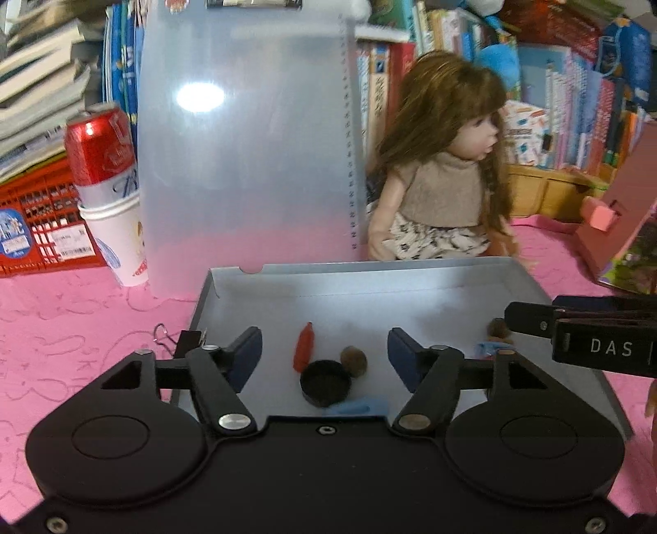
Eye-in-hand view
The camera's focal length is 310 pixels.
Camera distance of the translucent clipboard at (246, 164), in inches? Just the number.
10.8
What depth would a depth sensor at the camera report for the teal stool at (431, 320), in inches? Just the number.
Teal stool not found.
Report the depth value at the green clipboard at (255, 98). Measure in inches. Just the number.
No green clipboard in this image.
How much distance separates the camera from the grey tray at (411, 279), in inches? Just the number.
10.7
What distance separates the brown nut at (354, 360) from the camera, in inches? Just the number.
8.0
